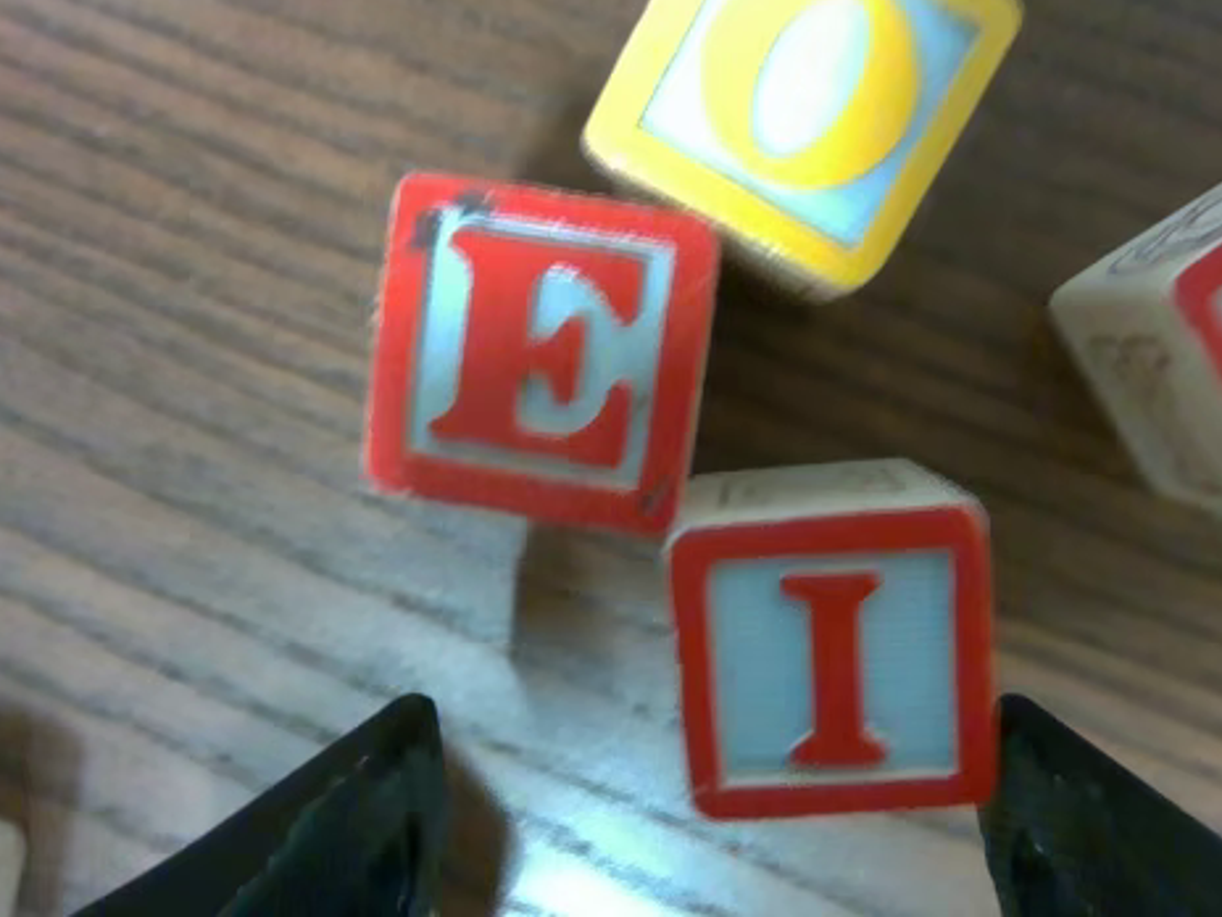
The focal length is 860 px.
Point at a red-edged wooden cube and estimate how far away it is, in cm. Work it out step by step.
Pixel: (546, 301)
Endpoints: (514, 513), (563, 192)
Apparent size = sqrt((563 - 514)**2 + (513 - 192)**2) = 325 px
True size ~ 3.0 cm
Depth = focal length * true size / apparent size = 860 * 3.0 / 325 = 7.9 cm
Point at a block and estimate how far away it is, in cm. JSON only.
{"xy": [804, 75], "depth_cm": 7.5}
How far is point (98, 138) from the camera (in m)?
0.108
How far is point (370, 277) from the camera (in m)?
0.109
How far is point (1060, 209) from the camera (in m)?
0.105
